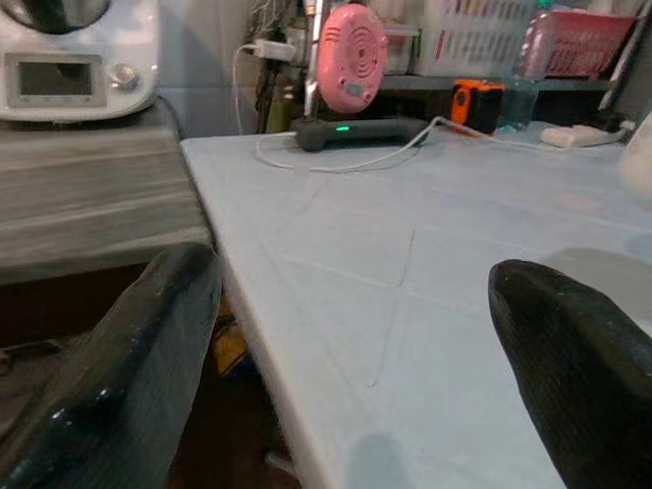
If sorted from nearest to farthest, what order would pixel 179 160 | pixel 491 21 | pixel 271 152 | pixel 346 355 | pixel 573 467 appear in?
pixel 573 467, pixel 346 355, pixel 179 160, pixel 271 152, pixel 491 21

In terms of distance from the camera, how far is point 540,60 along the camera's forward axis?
722 millimetres

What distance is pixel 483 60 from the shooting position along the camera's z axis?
2.456ft

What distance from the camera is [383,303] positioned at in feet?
0.85

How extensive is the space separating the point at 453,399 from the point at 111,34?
704 millimetres

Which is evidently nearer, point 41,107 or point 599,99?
point 41,107

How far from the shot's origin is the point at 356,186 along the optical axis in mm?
449

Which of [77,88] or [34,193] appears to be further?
[77,88]

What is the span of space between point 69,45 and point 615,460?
761 mm

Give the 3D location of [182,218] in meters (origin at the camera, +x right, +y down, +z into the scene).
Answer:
(-0.126, -0.020, 0.357)

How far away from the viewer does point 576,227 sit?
0.38 m

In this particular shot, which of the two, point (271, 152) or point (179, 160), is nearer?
point (179, 160)

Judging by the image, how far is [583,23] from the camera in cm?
77.4

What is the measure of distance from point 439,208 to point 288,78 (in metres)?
0.46

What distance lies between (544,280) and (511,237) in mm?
289

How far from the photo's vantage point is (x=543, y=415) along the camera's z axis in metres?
0.08

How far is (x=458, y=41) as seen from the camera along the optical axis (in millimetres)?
710

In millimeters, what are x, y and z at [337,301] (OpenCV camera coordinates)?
(6, 37, 259)

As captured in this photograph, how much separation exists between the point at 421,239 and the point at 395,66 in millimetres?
482

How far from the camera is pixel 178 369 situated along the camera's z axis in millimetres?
74

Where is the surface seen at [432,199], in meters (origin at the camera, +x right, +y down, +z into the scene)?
(0.109, -0.044, 0.426)

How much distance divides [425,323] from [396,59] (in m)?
0.59

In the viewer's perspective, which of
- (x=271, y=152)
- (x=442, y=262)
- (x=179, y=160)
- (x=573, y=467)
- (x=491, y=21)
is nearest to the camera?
(x=573, y=467)
